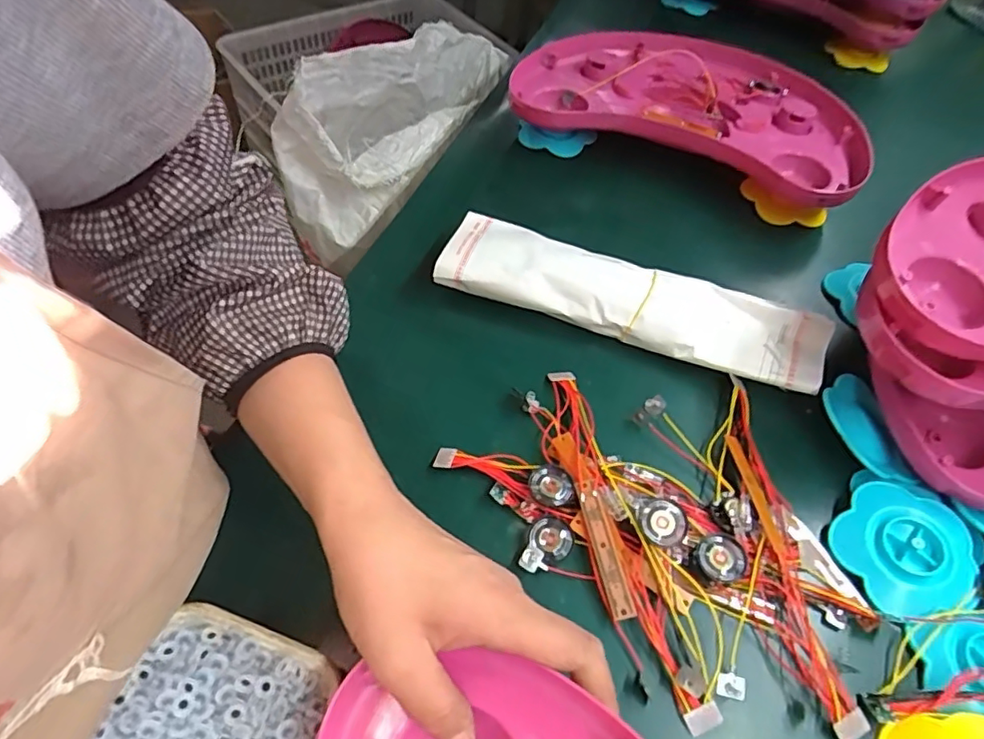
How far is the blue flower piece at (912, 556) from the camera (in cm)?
34.7
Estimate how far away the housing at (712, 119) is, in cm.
60.0
